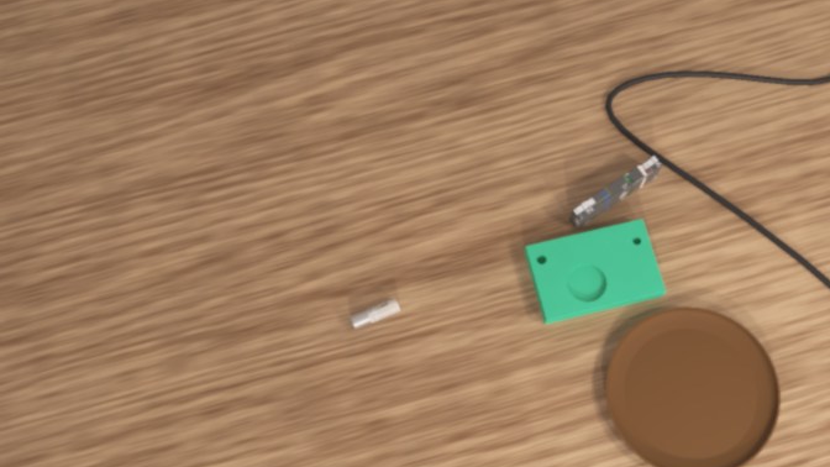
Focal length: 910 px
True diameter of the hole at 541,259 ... 1 cm
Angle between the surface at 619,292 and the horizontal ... 0 degrees
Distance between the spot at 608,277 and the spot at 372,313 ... 24 cm
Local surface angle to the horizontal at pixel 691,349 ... 0 degrees
